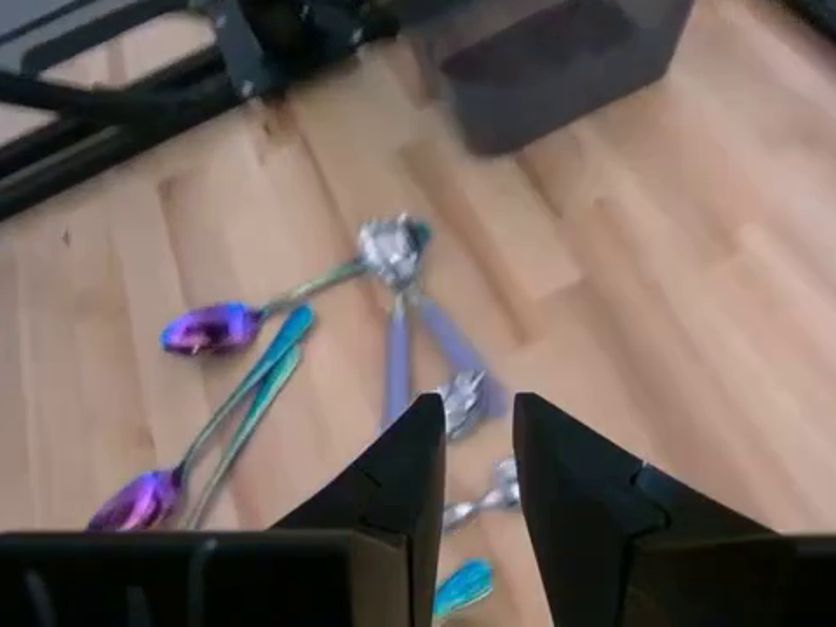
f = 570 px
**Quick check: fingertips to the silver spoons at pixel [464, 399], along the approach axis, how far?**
approximately 8.5 in

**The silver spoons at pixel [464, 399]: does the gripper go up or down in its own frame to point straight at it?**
down

